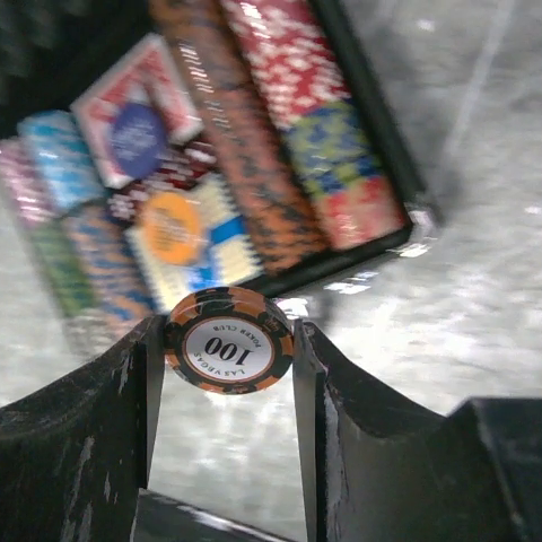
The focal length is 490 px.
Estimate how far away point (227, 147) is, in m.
0.271
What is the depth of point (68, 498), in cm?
7.2
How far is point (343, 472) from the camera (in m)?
0.080
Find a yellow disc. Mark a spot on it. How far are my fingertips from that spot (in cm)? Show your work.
Where the fingertips would meet: at (232, 330), depth: about 14.9 cm
Yellow disc: at (171, 220), depth: about 31.5 cm
Ahead = object depth - fingertip depth = 31.5 - 14.9 = 16.6 cm
Right of the fingertips: about -4.6 cm
Down from the fingertips: about -4.9 cm
Distance = sqrt(ahead^2 + right^2 + down^2) = sqrt(16.6^2 + (-4.6)^2 + (-4.9)^2) = 17.9 cm
